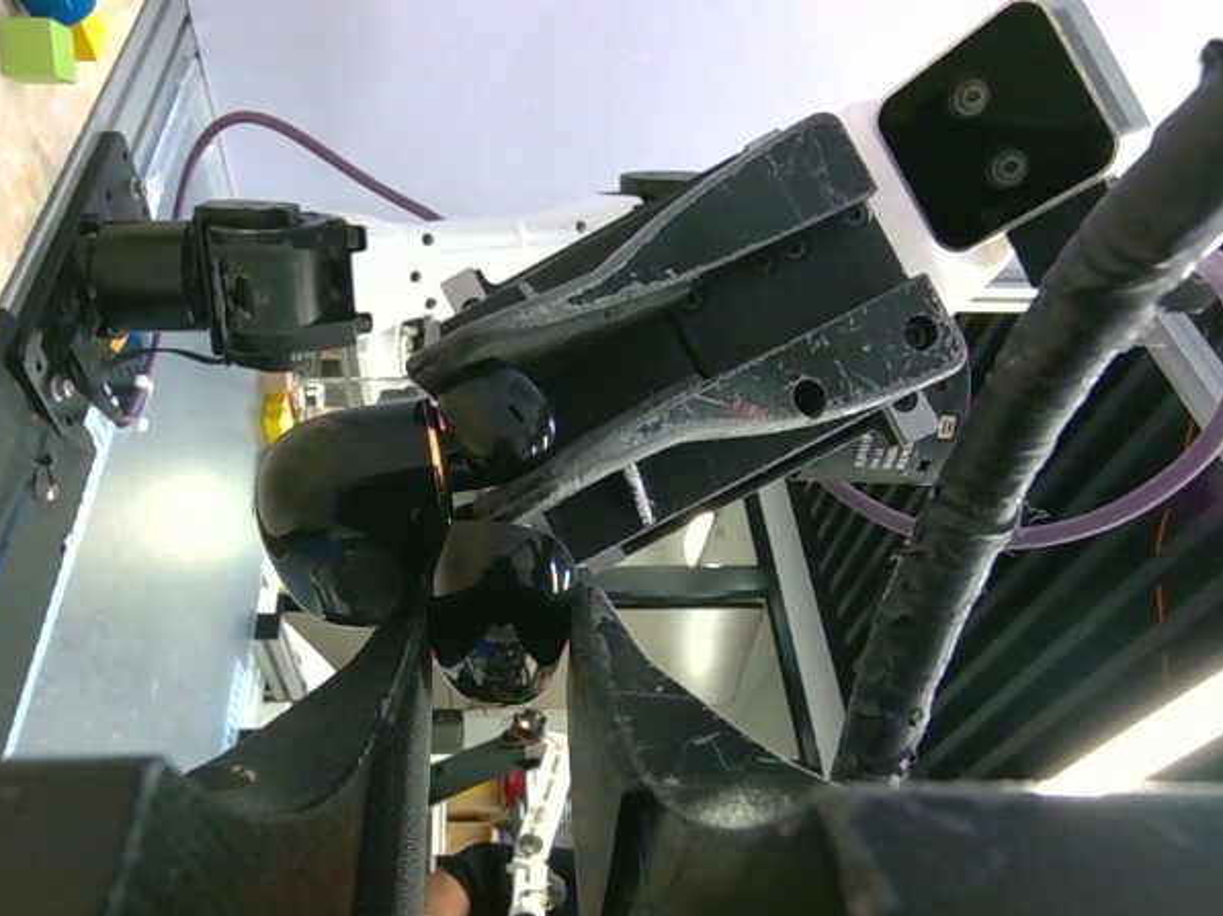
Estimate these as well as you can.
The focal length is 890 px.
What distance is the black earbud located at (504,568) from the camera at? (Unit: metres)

Approx. 0.127 m

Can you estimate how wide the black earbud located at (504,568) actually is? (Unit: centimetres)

Approx. 2.0 cm

